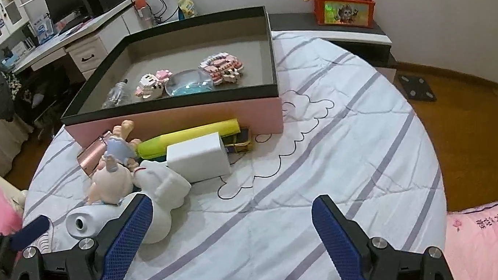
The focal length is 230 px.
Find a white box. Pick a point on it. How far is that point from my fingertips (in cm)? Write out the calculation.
Where the fingertips would meet: pixel (232, 199), depth ≈ 12.9 cm
White box: pixel (201, 158), depth ≈ 18.5 cm
Forward = object depth − fingertip depth = 18.5 − 12.9 = 5.6 cm
Right of the fingertips ≈ -2.5 cm
Down from the fingertips ≈ -1.9 cm
Total distance = √(forward² + right² + down²) = √(5.6² + (-2.5)² + (-1.9)²) = 6.4 cm
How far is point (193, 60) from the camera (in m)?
0.350
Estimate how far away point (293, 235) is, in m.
0.154
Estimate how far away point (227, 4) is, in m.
1.220
